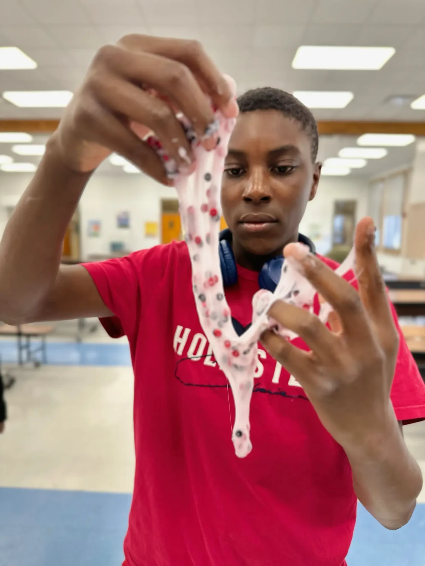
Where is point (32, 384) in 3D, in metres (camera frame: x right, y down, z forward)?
(-1.76, 1.00, 3.85)

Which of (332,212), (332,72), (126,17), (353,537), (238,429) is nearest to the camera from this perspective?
(238,429)

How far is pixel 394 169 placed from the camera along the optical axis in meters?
8.73

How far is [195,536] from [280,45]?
12.0ft

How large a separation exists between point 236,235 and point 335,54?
3.60 meters

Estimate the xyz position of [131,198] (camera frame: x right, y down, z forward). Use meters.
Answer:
(-2.00, -2.09, 9.75)

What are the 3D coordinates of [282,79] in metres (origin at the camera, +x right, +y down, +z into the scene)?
(0.72, -2.10, 4.05)

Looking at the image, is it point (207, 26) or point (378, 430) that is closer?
point (378, 430)

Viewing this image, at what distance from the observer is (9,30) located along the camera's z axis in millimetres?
3170

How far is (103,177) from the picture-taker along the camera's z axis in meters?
9.60

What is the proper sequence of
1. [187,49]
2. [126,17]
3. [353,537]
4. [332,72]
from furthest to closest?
[332,72] > [126,17] > [353,537] > [187,49]

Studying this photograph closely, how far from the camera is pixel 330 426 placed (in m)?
0.49

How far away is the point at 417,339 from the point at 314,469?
9.91 ft

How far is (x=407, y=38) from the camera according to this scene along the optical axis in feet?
10.6

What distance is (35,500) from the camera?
7.33 feet

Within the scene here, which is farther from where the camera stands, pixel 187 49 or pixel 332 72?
pixel 332 72

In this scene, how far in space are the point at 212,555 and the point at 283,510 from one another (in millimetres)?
154

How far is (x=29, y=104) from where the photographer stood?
4.93 meters

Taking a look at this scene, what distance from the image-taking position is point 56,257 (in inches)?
24.7

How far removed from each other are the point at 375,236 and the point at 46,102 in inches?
214

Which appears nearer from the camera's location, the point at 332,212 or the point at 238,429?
the point at 238,429

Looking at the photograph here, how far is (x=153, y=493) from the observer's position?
2.53 feet

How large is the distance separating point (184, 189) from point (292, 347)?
23cm
